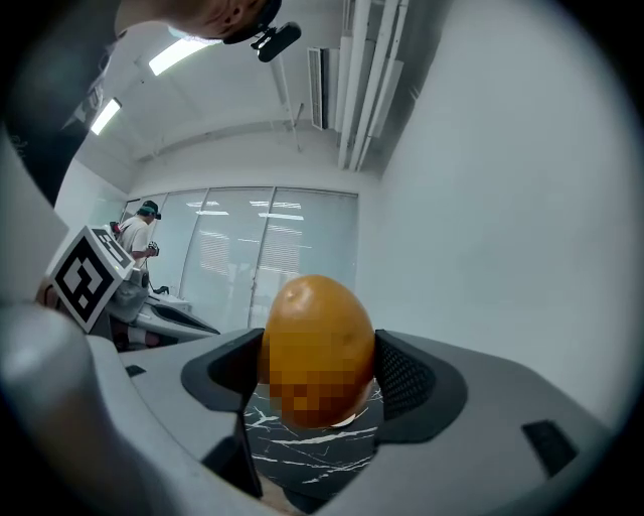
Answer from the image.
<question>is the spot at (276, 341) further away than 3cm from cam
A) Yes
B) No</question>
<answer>A</answer>
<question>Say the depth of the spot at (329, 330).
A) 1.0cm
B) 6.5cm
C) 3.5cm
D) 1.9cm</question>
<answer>B</answer>
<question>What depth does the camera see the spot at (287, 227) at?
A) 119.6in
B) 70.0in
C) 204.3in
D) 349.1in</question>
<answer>B</answer>
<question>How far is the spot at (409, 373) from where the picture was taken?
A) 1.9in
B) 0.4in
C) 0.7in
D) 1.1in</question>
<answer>A</answer>
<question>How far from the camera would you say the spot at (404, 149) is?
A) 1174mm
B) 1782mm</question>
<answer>A</answer>
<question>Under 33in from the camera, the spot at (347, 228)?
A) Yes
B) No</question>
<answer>B</answer>
